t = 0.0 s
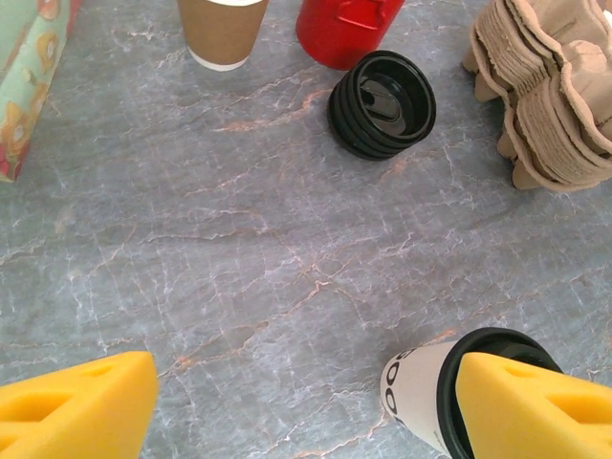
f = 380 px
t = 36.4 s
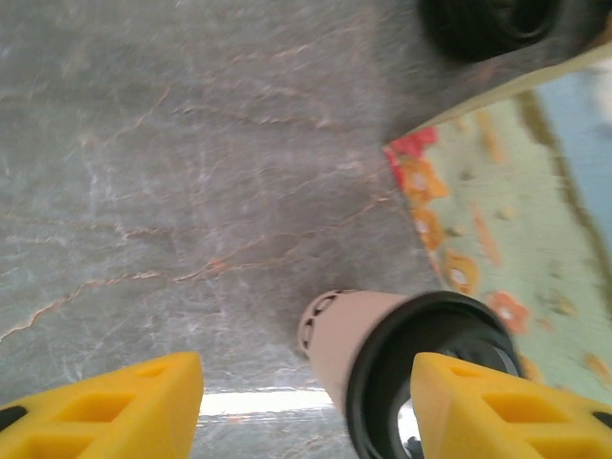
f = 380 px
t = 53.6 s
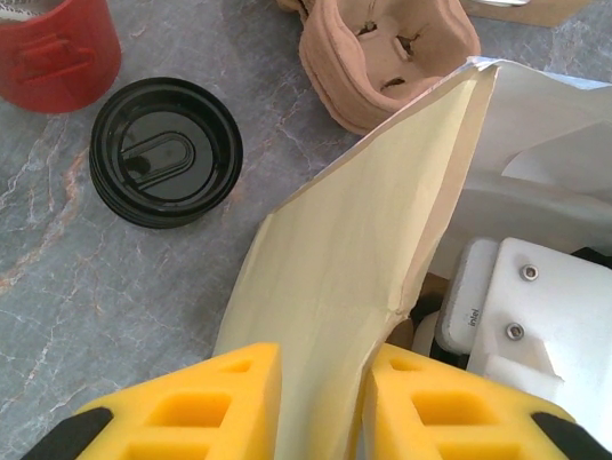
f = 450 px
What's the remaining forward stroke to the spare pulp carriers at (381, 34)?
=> 28.9 cm forward.
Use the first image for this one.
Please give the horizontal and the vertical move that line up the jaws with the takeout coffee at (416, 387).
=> 7.3 cm right and 12.9 cm down in the gripper's own frame.
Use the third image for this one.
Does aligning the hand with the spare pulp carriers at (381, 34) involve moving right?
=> yep
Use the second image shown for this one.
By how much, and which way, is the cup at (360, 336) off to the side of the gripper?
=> 2.4 cm right or so.
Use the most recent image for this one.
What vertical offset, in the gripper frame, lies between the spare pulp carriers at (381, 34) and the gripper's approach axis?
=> Offset is 3.4 cm up.
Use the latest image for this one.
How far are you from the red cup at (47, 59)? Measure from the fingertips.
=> I estimate 23.3 cm.
